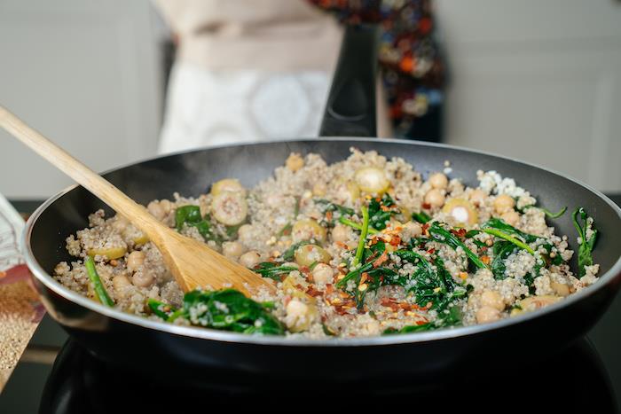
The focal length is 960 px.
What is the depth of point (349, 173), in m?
0.565
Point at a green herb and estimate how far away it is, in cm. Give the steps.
Pixel: (229, 312)
Edges: (184, 301), (282, 326)
Apparent size = √((282 - 184)² + (326 - 301)²) = 101 px
Physical size ≈ 4.2 cm
Depth = focal length · physical size / apparent size = 960 · 4.2 / 101 = 39.9 cm
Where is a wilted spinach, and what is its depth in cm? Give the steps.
Pixel: (584, 239)
Edges: (582, 207), (584, 275)
Apparent size = √((584 - 582)² + (275 - 207)²) = 68 px
Physical size ≈ 3.3 cm
Depth = focal length · physical size / apparent size = 960 · 3.3 / 68 = 46.6 cm
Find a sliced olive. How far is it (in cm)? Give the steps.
Pixel: (107, 252)
Edges: (86, 252), (126, 252)
Apparent size = 126 - 86 = 40 px
Physical size ≈ 2.0 cm
Depth = focal length · physical size / apparent size = 960 · 2.0 / 40 = 48.0 cm
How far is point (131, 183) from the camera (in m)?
0.535
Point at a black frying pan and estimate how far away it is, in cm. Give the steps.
Pixel: (334, 352)
Edges: (28, 263), (618, 254)
Apparent size = √((618 - 28)² + (263 - 254)²) = 590 px
Physical size ≈ 23.5 cm
Depth = focal length · physical size / apparent size = 960 · 23.5 / 590 = 38.2 cm
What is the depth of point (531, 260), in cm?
47.8
